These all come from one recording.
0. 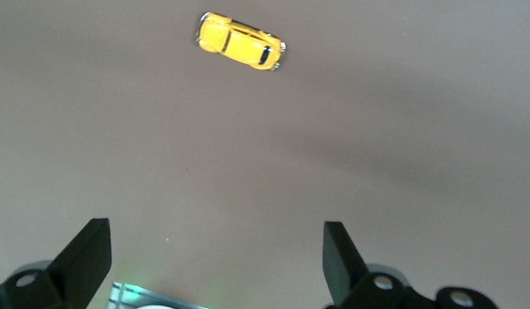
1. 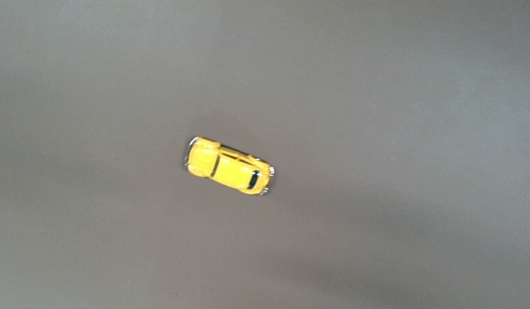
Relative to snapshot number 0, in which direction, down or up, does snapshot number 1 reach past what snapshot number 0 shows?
up

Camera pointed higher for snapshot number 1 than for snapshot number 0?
yes

